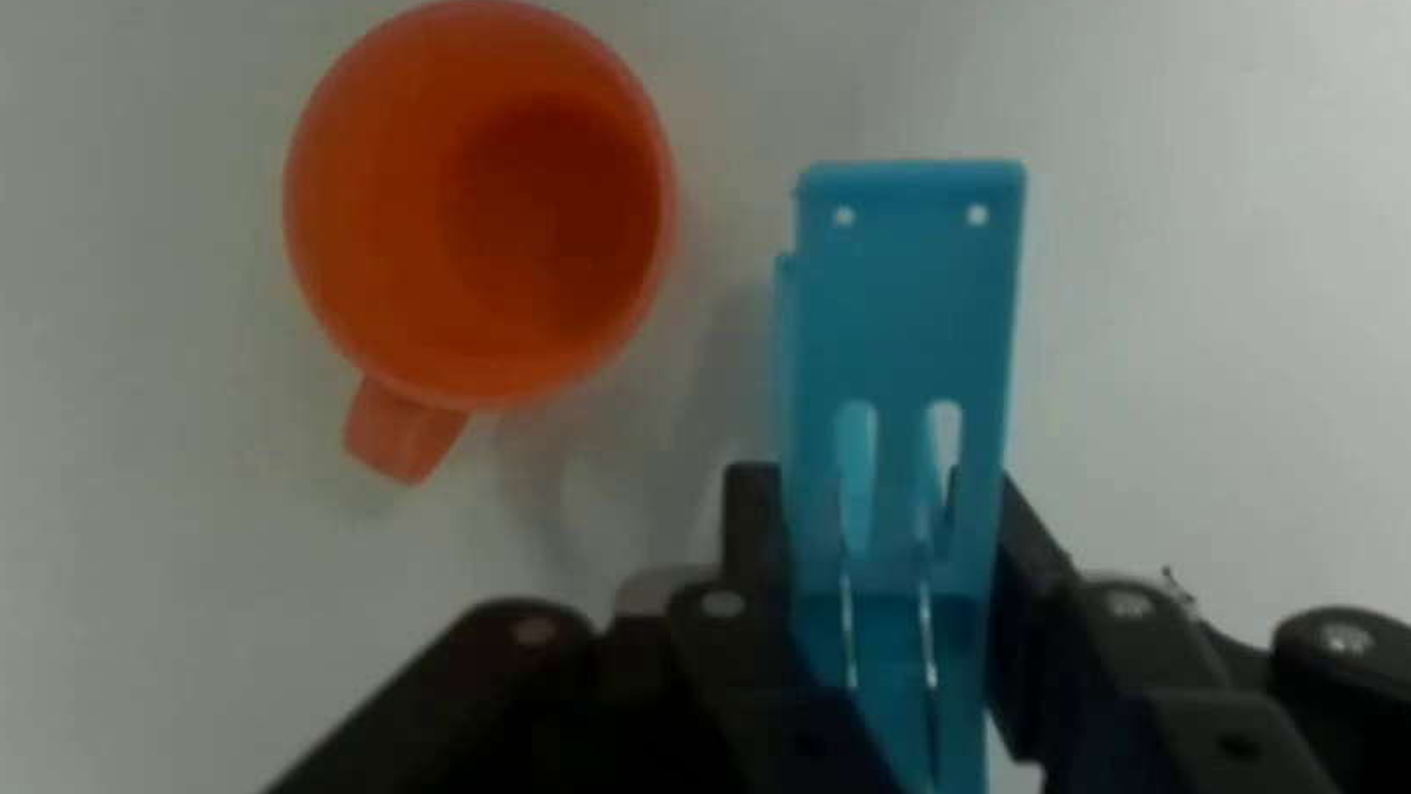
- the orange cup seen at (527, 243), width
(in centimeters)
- About 6.1 centimeters.
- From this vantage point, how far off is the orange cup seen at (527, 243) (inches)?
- About 8.6 inches.
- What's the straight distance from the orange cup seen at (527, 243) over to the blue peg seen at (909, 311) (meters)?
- About 0.097 meters.
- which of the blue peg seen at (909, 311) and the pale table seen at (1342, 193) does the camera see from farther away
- The pale table.
